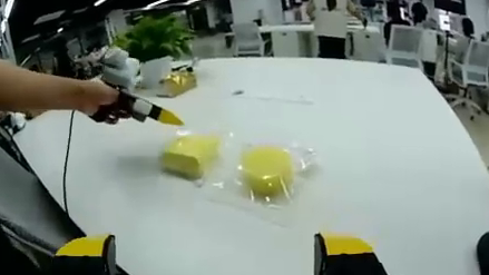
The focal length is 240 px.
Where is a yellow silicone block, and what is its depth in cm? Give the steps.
Position in the image: (267, 166)
Opposite edges: (242, 171), (293, 171)
Size in pixels = 293 - 242 = 51 px
Physical size: about 7.4 cm
Distance from the camera = focal length * physical size / size in pixels = 240 * 7.4 / 51 = 34.8 cm
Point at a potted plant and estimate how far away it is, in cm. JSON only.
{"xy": [158, 40], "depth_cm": 89.9}
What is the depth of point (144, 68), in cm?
94.8
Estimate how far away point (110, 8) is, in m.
4.648
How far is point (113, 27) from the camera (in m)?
4.788
